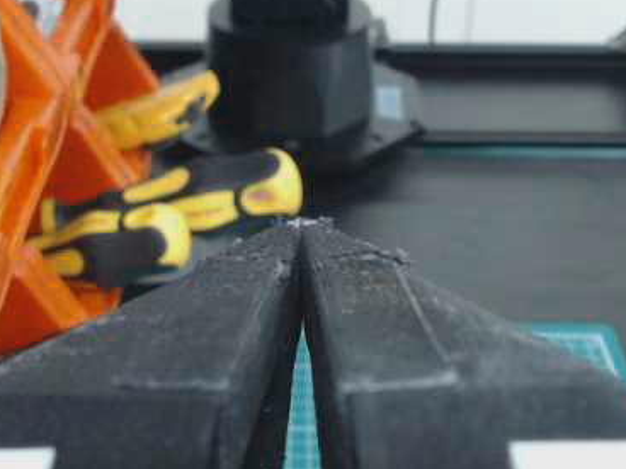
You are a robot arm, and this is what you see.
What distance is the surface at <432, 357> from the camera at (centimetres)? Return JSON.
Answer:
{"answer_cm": 7}
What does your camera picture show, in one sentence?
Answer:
It shows my closed gripper in front of some yellow and black handled tools in an orange rack, with a black object behind them and a teal mat below.
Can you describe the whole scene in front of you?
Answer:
My two dark gripper fingers reach in from the bottom and meet near the middle of the view. Beyond them on the left are yellow and black tool handles in an orange holder, with a bulky black object behind them. A dark surface fills the right side, and parts of a teal mat with grid lines show below.
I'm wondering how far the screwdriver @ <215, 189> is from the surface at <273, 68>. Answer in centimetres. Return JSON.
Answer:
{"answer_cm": 16}
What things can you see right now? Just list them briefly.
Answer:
Yellow and black tool handles, an orange holder, a black base-like object, a teal gridded mat and my gripper fingers.
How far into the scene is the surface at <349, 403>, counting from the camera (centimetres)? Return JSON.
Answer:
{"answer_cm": 6}
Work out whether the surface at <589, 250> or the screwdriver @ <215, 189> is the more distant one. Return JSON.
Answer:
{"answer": "surface at <589, 250>"}
